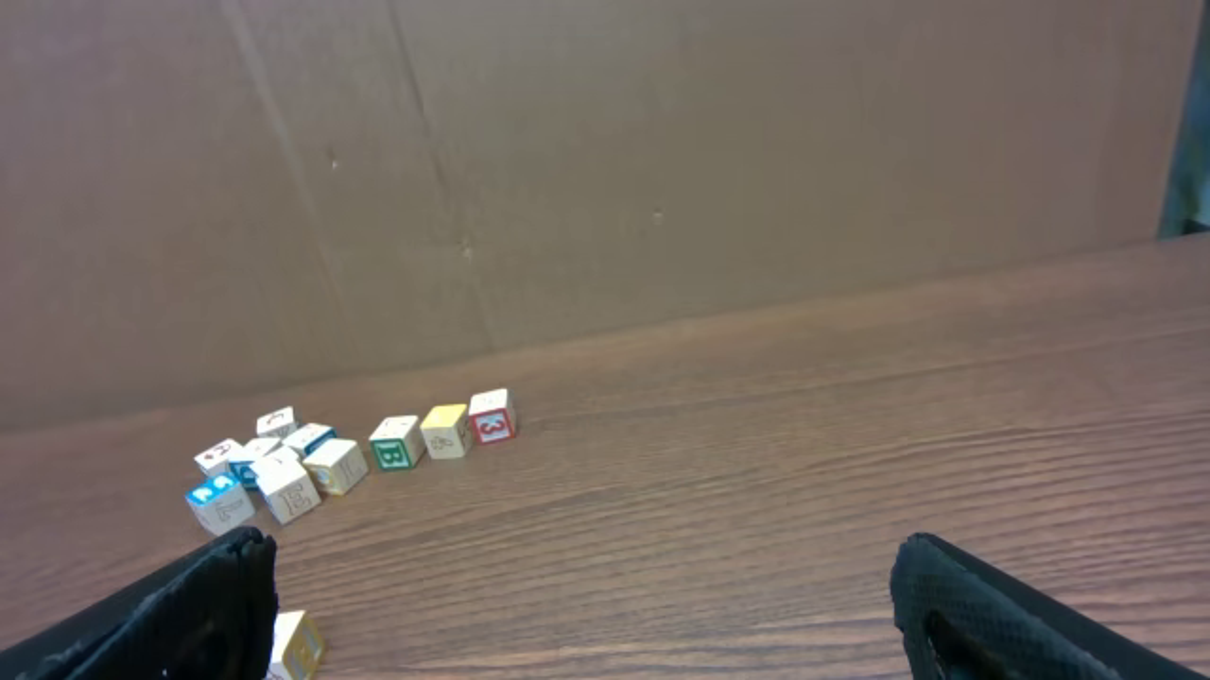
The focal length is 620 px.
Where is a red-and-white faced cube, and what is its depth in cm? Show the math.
Pixel: (494, 416)
Edges: (487, 393), (498, 441)
Span in pixels = √((498 - 487)² + (441 - 393)²) = 49 px
Actual span ≈ 3.9 cm
Distance from the camera = focal length × actual span / span in pixels = 620 × 3.9 / 49 = 49.3 cm
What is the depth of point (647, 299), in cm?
62.5
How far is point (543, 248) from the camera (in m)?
0.606
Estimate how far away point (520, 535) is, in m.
0.384
